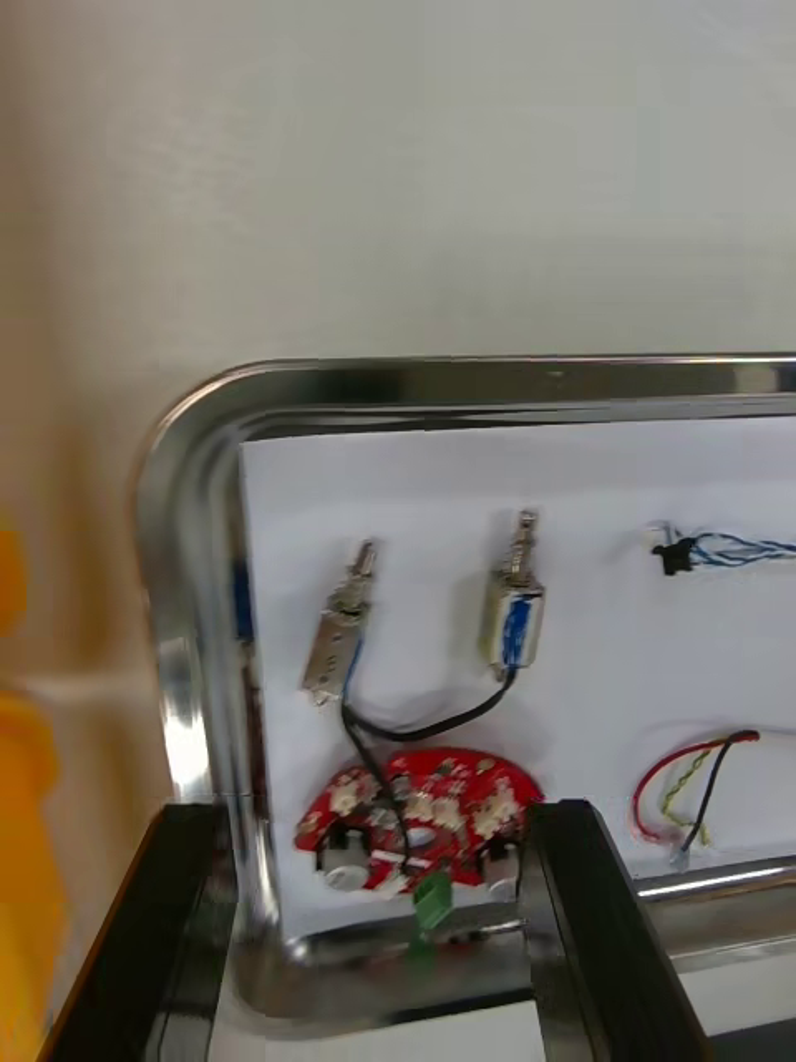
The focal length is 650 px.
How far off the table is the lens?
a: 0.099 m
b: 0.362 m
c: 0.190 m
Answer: c
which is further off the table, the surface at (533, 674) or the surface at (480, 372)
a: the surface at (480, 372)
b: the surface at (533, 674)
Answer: a
